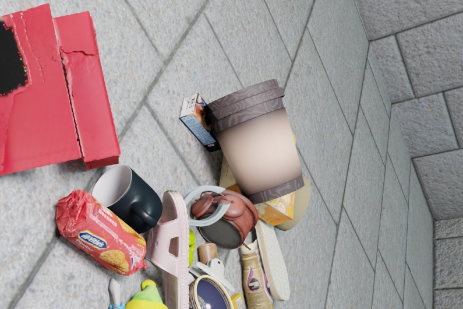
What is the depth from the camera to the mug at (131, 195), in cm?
87.6
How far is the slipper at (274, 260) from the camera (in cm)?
132.7
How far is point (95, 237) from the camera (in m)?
0.789
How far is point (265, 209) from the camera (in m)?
1.236
